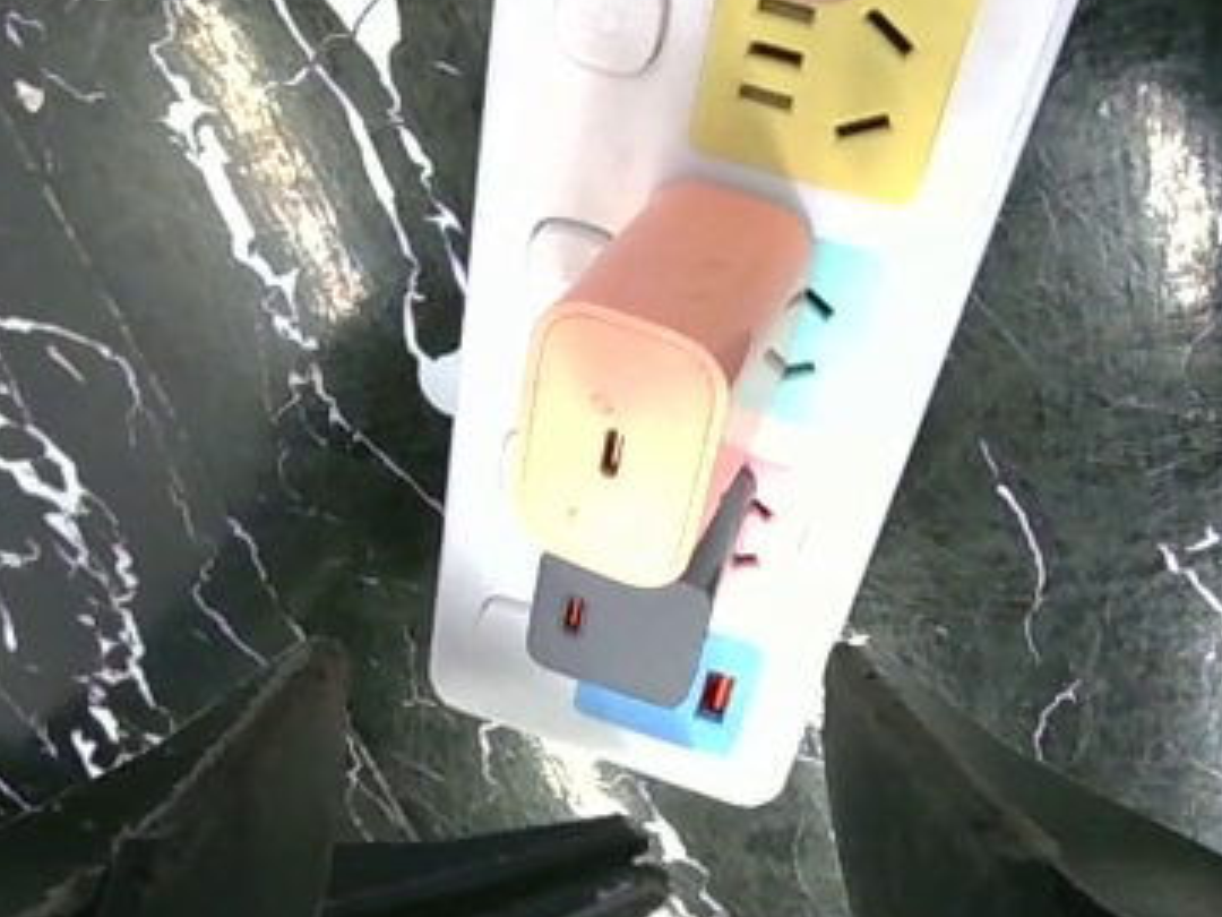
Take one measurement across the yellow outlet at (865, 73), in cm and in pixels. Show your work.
True size ≈ 3.3 cm
Opposite edges: (712, 35), (949, 94)
Size in pixels = √((949 − 712)² + (94 − 35)²) = 244 px
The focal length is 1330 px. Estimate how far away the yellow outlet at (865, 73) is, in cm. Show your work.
Depth = focal length × true size ÷ size in pixels = 1330 × 3.3 ÷ 244 = 18.0 cm
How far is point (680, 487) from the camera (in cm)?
17.6
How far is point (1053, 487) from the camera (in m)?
0.245
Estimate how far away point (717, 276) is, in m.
0.176
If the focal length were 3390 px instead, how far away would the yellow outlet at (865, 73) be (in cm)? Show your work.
Depth = focal length × true size ÷ size in pixels = 3390 × 3.3 ÷ 244 = 45.8 cm
